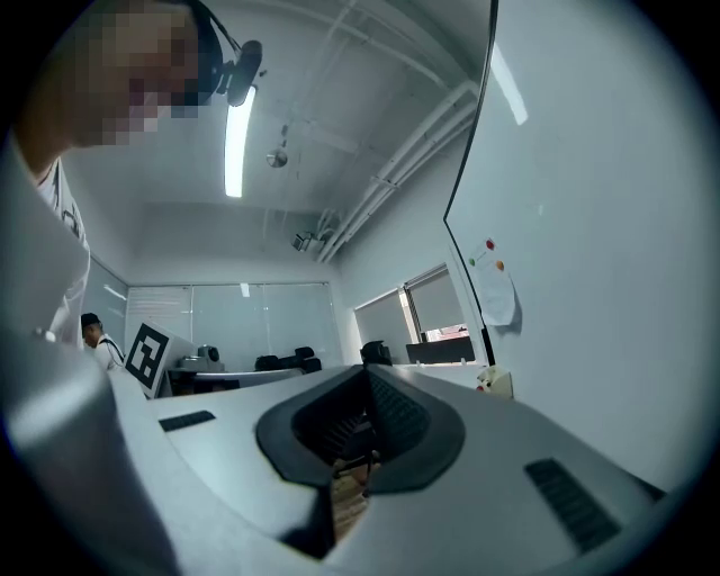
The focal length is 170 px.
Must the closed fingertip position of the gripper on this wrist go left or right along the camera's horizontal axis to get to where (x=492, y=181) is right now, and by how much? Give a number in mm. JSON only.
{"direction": "right", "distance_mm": 362}

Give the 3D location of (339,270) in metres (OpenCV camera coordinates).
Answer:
(-0.515, -0.249, 3.376)

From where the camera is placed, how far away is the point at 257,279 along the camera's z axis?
252.2 cm

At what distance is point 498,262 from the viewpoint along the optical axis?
45.3 centimetres

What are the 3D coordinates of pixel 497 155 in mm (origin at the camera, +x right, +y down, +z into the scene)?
(336, -321, 302)

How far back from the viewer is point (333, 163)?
6.998 feet

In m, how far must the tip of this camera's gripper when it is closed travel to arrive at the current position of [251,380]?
0.099

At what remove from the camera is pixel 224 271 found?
227.7 cm

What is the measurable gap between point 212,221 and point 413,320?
3721 mm

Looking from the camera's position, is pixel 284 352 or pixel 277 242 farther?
pixel 277 242

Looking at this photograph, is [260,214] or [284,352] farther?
[260,214]

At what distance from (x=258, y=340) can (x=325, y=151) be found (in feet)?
9.448

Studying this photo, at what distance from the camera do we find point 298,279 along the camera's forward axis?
2900mm

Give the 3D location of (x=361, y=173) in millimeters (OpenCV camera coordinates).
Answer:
(-48, -1654, 2315)

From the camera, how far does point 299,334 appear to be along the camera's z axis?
2597 mm

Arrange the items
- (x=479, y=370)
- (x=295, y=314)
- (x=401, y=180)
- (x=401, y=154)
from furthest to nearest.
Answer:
(x=295, y=314)
(x=401, y=180)
(x=401, y=154)
(x=479, y=370)

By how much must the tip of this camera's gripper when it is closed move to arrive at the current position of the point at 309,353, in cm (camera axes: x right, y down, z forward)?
(-84.2, 104.5, 234.0)

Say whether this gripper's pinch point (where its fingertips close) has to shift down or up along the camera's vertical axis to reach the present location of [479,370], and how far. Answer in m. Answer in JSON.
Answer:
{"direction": "down", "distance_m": 0.610}

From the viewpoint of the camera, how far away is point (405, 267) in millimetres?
2088

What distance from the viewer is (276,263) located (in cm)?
278.1

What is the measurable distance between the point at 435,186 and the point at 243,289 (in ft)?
9.963

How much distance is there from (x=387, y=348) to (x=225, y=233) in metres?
3.270

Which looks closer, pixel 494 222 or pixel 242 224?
pixel 494 222

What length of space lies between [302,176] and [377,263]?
69.28 inches

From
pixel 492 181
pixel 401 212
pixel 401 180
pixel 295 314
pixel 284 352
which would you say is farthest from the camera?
pixel 295 314

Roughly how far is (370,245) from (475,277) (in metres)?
2.057

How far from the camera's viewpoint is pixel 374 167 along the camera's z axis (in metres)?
2.213
